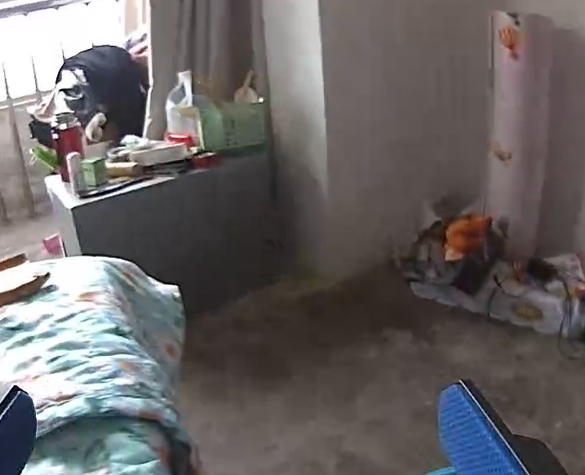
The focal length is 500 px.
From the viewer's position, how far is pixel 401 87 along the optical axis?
142.6 centimetres

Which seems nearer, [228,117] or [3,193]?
[228,117]

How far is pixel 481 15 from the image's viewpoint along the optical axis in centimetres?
141.7

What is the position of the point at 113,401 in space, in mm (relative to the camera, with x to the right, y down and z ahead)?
(-139, 128, 360)

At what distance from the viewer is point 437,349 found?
1173 mm

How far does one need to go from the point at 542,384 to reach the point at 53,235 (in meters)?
1.871

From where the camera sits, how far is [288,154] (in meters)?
1.484

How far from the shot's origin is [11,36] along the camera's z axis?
1914 mm

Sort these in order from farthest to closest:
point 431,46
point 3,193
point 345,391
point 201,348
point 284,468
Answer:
point 3,193 → point 431,46 → point 201,348 → point 345,391 → point 284,468

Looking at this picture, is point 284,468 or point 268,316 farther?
point 268,316

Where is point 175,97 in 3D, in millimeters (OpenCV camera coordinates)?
(-327, -399, 1355)

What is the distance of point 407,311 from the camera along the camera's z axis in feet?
4.386

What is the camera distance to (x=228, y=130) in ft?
4.382

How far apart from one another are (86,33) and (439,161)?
170.4 cm

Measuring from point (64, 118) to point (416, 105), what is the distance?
103.3cm

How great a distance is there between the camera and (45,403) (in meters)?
0.342

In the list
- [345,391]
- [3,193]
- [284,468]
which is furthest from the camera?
[3,193]

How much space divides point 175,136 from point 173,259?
352 millimetres

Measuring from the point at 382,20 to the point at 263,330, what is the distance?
91.4 centimetres

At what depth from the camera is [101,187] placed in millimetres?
1173

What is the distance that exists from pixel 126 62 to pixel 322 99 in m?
0.777

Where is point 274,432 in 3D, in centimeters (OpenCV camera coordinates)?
(-3.1, 39.1, 95.6)
